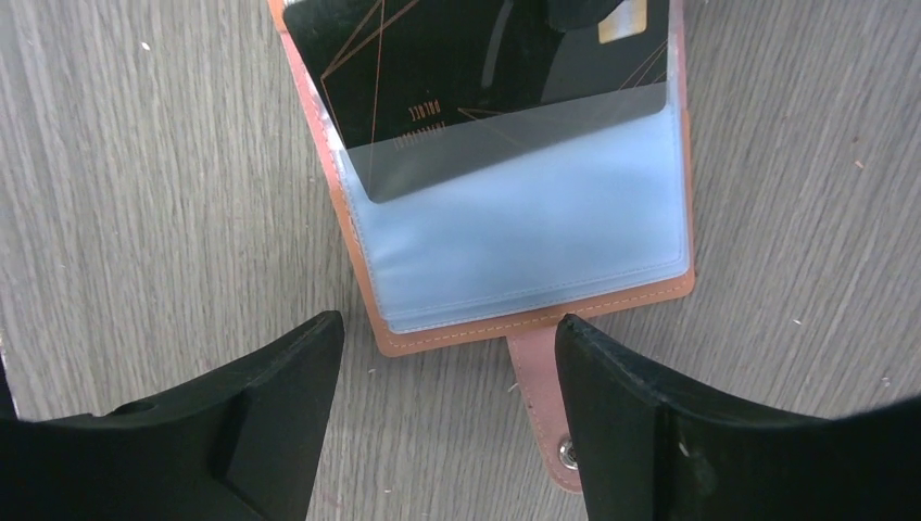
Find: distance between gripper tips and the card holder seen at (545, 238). Approximately 4.1 cm.
